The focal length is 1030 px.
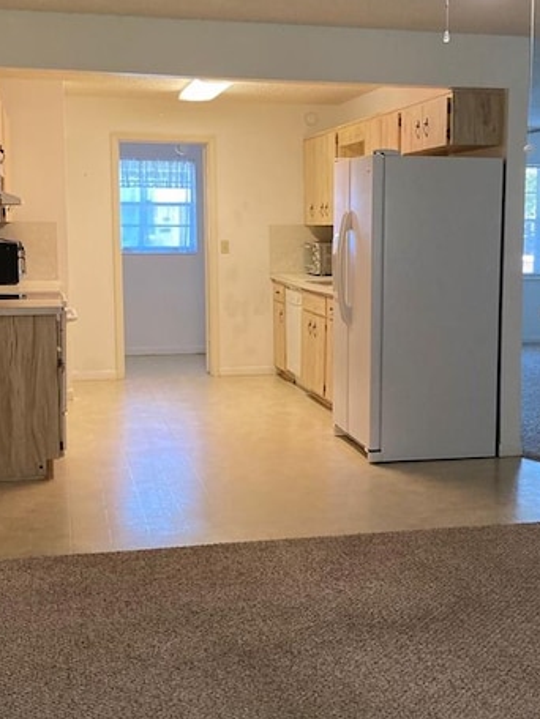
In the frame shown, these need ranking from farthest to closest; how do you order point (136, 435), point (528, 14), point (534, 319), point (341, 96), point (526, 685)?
point (534, 319)
point (341, 96)
point (136, 435)
point (528, 14)
point (526, 685)

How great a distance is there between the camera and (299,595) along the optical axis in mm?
3843

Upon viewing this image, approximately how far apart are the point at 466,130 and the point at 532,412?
2462mm

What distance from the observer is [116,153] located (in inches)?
351

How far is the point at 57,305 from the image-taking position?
5.56 m

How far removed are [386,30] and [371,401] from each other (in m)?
2.11

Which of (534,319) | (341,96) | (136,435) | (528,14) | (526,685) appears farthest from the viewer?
(534,319)

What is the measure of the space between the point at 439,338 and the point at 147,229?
556cm

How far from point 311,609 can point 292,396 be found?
4.50 meters

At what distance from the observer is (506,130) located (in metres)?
5.92

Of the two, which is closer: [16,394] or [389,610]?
[389,610]

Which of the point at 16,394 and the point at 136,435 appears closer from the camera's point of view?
the point at 16,394

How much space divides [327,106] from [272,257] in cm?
142

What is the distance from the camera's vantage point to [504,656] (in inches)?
128

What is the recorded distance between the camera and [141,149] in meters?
10.7

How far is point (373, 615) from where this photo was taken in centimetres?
362

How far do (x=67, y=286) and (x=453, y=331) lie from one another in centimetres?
323

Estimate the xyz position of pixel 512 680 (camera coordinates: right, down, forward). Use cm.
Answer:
(74, 98, 307)

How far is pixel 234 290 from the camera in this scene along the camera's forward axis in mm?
9226

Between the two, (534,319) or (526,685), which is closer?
(526,685)

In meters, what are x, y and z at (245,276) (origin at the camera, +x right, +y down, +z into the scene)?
(-0.21, -0.74, 9.22)

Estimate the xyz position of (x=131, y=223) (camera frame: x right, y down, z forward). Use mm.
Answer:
(-1424, -1420, 10836)

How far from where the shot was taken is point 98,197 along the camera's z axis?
8.87 m
